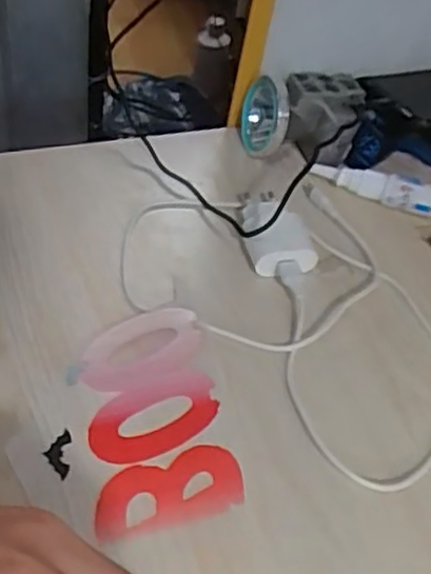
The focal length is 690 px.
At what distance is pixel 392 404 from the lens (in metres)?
0.419

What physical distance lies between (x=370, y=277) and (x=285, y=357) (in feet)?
0.329

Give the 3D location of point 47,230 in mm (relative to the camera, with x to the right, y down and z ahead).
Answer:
(-117, -39, 480)

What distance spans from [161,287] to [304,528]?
181 mm

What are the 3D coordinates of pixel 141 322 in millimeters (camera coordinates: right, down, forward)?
(-47, 23, 434)

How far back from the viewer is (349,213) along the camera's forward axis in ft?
1.804

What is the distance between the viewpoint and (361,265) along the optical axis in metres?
0.508

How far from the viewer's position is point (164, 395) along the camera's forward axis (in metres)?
0.400

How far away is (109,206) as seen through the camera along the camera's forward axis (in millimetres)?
502

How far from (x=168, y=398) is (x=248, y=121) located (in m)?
0.269

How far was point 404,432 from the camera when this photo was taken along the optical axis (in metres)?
0.408

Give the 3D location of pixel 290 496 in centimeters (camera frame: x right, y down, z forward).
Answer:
(4.0, 11.3, 37.0)

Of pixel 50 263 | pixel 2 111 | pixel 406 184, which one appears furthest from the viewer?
pixel 2 111

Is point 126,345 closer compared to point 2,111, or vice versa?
point 126,345

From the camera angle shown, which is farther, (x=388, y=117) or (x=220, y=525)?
(x=388, y=117)

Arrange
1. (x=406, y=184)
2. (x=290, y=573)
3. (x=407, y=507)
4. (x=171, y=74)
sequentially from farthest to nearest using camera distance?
(x=171, y=74) → (x=406, y=184) → (x=407, y=507) → (x=290, y=573)

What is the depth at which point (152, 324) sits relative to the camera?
0.433 metres

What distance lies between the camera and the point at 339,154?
1.881ft

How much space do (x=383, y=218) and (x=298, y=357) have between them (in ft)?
0.564

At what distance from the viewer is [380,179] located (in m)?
0.556

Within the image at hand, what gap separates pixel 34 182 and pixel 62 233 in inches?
2.32

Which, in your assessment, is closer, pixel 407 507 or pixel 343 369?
pixel 407 507
